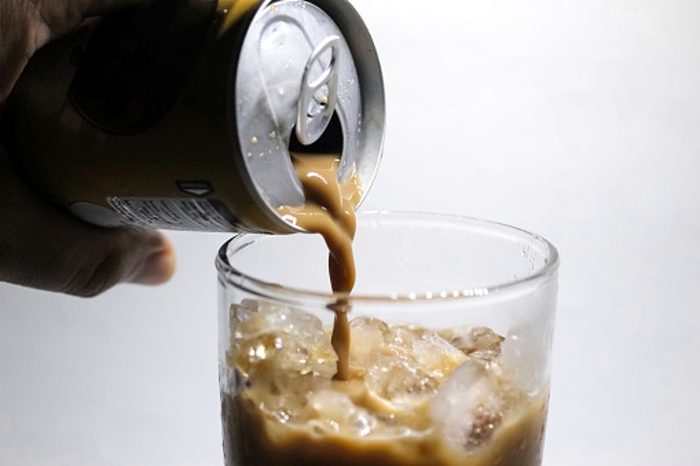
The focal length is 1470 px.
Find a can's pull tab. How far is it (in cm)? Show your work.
Position in the image: (318, 92)
Edge pixels: (305, 145), (330, 36)
Apparent span = √((330 - 305)² + (145 - 36)²) = 112 px
Actual span ≈ 2.4 cm
Depth = focal length · actual span / apparent span = 1470 · 2.4 / 112 = 31.5 cm
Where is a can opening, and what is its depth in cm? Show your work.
Position in the image: (323, 142)
Edge pixels: (289, 150), (341, 134)
Apparent span = √((341 - 289)² + (150 - 134)²) = 54 px
Actual span ≈ 1.3 cm
Depth = focal length · actual span / apparent span = 1470 · 1.3 / 54 = 35.4 cm
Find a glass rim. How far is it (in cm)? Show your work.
Position in the image: (384, 298)
Edge pixels: (219, 279), (557, 263)
Apparent span = √((557 - 219)² + (279 - 263)²) = 338 px
Actual span ≈ 7.1 cm
Depth = focal length · actual span / apparent span = 1470 · 7.1 / 338 = 30.9 cm
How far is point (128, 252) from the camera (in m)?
0.41
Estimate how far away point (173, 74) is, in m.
0.31
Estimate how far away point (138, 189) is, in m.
0.32
